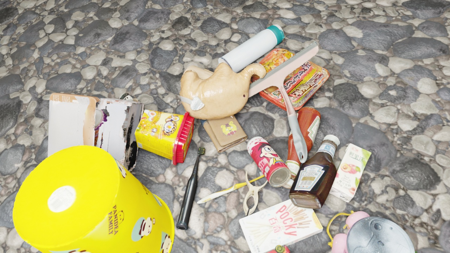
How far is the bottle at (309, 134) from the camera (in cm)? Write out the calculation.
Opposite edges: (312, 108), (284, 187)
Real size ≈ 20.2 cm
Apparent size = sqrt((312 - 284)^2 + (187 - 108)^2) = 84 px
Focal length ≈ 320 px
Depth = focal length * real size / apparent size = 320 * 20.2 / 84 = 77.0 cm
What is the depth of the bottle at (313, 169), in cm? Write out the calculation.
Opposite edges: (334, 135), (302, 207)
Real size ≈ 17.5 cm
Apparent size = sqrt((334 - 302)^2 + (207 - 135)^2) = 79 px
Depth = focal length * real size / apparent size = 320 * 17.5 / 79 = 70.9 cm
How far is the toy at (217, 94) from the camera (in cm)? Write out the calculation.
Opposite edges: (181, 75), (264, 75)
Real size ≈ 21.2 cm
Apparent size = 264 - 181 = 83 px
Depth = focal length * real size / apparent size = 320 * 21.2 / 83 = 81.7 cm
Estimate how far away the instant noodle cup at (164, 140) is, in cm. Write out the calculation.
Opposite edges: (134, 134), (192, 134)
Real size ≈ 14.4 cm
Apparent size = 192 - 134 = 58 px
Depth = focal length * real size / apparent size = 320 * 14.4 / 58 = 79.4 cm
